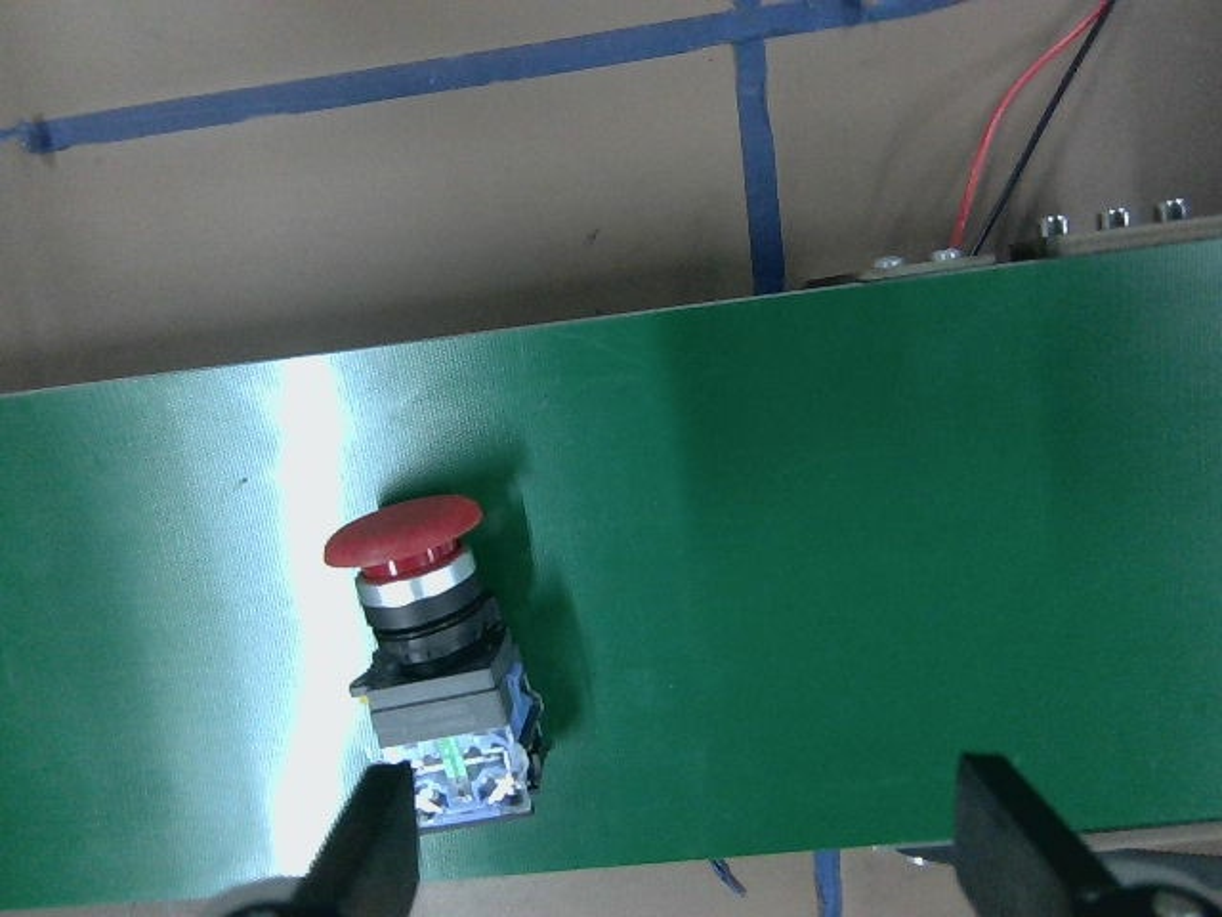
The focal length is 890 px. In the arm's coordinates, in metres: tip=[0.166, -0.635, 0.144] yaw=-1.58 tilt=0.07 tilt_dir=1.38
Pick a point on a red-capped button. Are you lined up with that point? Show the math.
Red-capped button: pixel (405, 539)
Going straight down, the gripper lands at: (679, 646)
Offset right in the image ≈ -0.064 m
Offset up in the image ≈ 0.034 m
Image right, in the arm's axes = (cos(yaw), sin(yaw)) = (cos(-1.58), sin(-1.58)) = (-0.009, -1.000)
Image up, in the arm's axes = (-sin(yaw), cos(yaw)) = (1.000, -0.009)
Move = offset right × image right + offset up × image up = -0.064 × (-0.009, -1.000) + 0.034 × (1.000, -0.009) = (0.035, 0.064) m
Goal = tip + move = (0.166, -0.635) + (0.035, 0.064) = (0.201, -0.571) m
Distance to move = √(0.035² + 0.064²) = 0.073 m
Lined up (within 0.02 m)? 0.073 ≥ 0.02, so no
